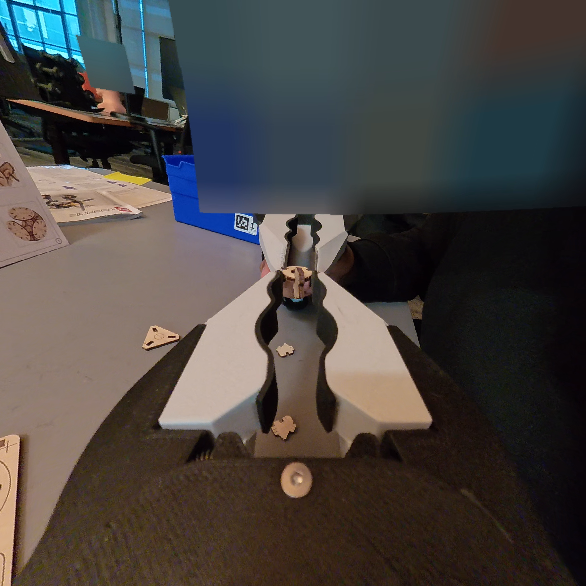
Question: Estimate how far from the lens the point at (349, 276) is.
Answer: 34 cm

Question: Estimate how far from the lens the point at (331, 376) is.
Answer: 7 cm

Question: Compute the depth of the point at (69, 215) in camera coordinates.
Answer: 40 cm

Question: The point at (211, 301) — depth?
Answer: 30 cm

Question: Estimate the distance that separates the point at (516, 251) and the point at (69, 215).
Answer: 54 cm

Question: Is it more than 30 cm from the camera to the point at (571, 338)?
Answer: no

